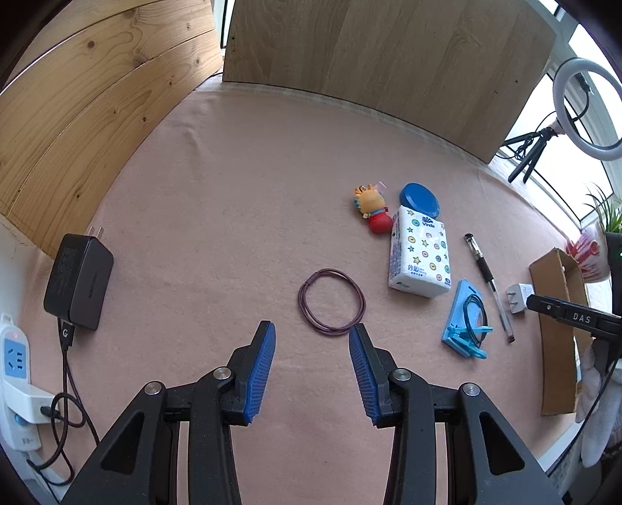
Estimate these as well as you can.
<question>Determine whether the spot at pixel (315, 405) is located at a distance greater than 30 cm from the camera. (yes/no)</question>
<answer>no</answer>
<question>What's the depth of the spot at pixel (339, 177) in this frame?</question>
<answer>~24.2 cm</answer>
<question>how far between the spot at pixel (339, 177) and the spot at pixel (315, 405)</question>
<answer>~21.5 cm</answer>
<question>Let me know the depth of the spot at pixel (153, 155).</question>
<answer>~20.5 cm</answer>
